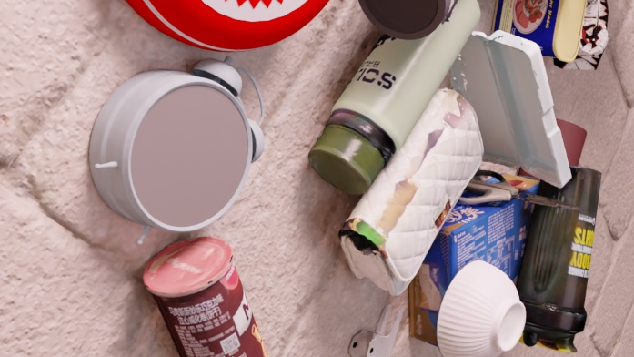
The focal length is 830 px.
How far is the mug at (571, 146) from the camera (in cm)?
113.2
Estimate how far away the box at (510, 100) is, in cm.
93.4
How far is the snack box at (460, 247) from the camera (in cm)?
101.9
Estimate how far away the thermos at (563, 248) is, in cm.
100.7
